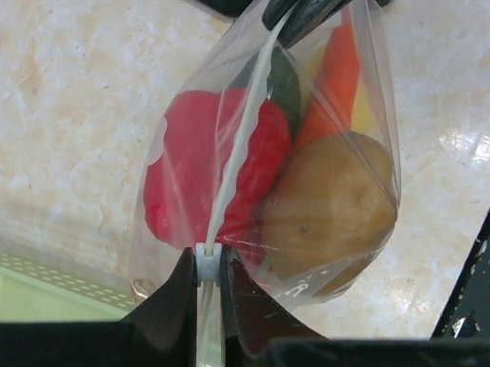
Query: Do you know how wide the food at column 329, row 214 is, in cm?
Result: Close to 5.8 centimeters.
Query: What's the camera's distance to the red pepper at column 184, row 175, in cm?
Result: 18.0 centimeters.
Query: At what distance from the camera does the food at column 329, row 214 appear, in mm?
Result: Somewhere near 190 millimeters.
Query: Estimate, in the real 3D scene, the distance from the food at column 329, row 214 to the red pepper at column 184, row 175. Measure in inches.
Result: Just about 2.8 inches.
